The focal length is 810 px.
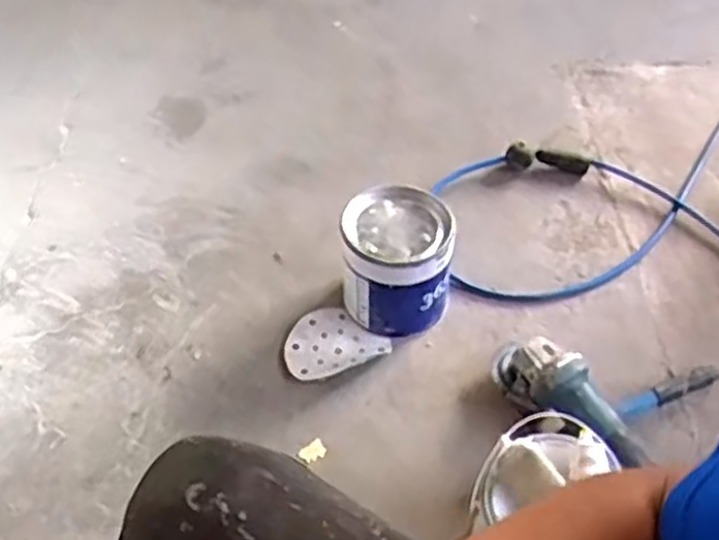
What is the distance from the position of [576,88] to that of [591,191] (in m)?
0.417

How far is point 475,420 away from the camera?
103.4cm

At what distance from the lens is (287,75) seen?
1.571 metres

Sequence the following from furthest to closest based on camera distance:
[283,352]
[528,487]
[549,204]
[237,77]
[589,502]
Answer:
[237,77] → [549,204] → [283,352] → [528,487] → [589,502]

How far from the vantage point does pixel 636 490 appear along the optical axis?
38.1cm

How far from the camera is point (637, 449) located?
945mm

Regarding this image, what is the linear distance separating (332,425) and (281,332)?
0.158 m

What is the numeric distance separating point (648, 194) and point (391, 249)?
0.585 meters

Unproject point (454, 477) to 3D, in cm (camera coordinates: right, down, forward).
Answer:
(11.8, 25.8, 100.0)

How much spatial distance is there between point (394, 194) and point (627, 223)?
0.460 meters

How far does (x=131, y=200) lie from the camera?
1.369 meters

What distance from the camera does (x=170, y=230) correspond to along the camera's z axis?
1316 mm

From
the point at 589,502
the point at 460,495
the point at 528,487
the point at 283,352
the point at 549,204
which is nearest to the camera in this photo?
the point at 589,502

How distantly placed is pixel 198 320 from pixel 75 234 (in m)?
0.296

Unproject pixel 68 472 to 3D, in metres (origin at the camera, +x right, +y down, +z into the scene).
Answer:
(-0.353, 0.246, 1.004)

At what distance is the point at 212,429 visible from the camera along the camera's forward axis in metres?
1.042

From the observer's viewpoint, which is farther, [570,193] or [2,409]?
[570,193]

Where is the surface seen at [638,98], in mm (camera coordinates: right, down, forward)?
(609, -374, 1720)

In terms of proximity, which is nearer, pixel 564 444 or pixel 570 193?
pixel 564 444

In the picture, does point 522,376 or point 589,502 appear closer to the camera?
point 589,502

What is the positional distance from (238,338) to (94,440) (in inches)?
8.85

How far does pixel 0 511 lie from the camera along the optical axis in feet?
3.151

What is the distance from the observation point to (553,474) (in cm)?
79.6
